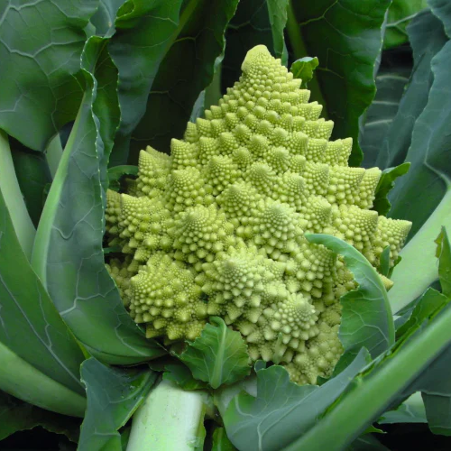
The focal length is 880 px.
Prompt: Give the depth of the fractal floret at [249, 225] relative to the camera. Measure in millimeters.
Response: 405

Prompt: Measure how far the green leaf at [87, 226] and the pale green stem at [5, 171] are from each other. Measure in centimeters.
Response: 5.0

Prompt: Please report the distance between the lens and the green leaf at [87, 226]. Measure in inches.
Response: 15.2

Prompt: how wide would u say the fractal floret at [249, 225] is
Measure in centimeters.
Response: 13.5

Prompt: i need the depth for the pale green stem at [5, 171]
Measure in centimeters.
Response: 40.1

